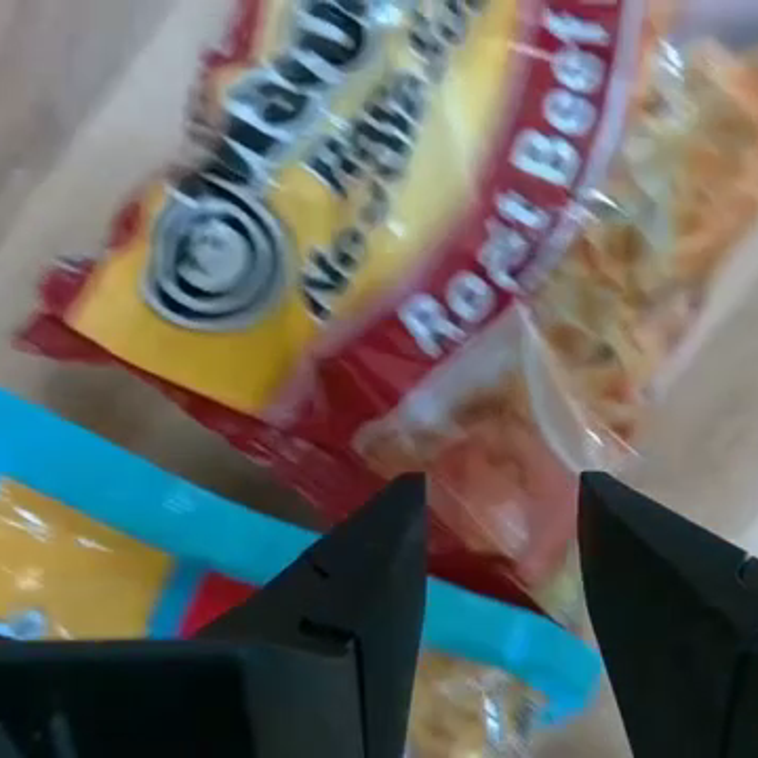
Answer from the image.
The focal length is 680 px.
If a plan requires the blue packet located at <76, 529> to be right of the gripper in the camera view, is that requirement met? no
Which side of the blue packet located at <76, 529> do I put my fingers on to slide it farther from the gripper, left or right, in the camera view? right
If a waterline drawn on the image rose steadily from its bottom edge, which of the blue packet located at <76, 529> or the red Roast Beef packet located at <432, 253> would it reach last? the red Roast Beef packet
